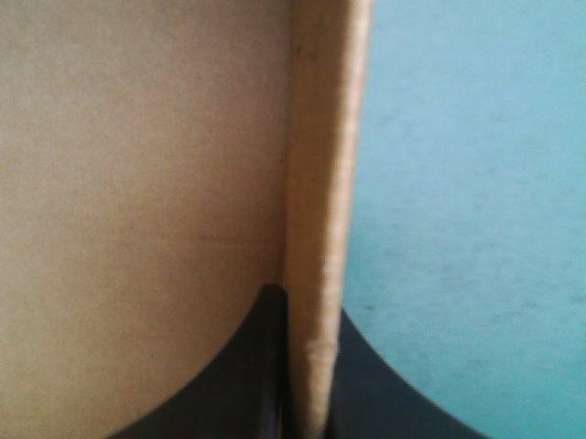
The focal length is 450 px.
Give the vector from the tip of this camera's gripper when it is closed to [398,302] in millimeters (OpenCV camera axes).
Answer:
(39, 7, 49)

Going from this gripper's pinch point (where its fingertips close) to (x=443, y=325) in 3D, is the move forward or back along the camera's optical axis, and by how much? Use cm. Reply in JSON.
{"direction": "forward", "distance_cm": 5.1}

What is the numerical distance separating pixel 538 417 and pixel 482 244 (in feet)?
0.25

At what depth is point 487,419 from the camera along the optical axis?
0.18 meters

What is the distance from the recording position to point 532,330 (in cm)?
17.7

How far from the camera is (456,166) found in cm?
16.6

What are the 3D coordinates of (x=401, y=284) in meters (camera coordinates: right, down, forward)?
(0.041, 0.033, 0.170)

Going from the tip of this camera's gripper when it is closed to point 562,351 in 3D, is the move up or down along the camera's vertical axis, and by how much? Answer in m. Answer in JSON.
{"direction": "down", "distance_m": 0.028}

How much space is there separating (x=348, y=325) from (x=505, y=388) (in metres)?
0.12

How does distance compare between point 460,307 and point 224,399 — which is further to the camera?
point 460,307

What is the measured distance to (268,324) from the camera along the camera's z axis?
0.312ft

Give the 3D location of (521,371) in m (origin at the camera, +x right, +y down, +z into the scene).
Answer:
(0.090, 0.068, 0.179)

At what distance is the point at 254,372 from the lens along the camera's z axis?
78 mm

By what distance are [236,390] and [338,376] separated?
1.7 cm

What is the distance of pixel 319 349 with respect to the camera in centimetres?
8.6

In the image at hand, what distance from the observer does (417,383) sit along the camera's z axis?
17.5 cm

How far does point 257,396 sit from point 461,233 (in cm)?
12.1

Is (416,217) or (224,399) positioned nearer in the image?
(224,399)

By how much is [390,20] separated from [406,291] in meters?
0.10

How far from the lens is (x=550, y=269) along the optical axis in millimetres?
174

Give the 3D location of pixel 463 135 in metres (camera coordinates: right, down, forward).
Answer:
(0.062, -0.023, 0.165)

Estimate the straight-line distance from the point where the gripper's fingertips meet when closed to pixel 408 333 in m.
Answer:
0.07

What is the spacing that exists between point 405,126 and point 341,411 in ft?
0.38

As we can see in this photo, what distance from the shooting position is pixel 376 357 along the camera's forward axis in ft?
0.28
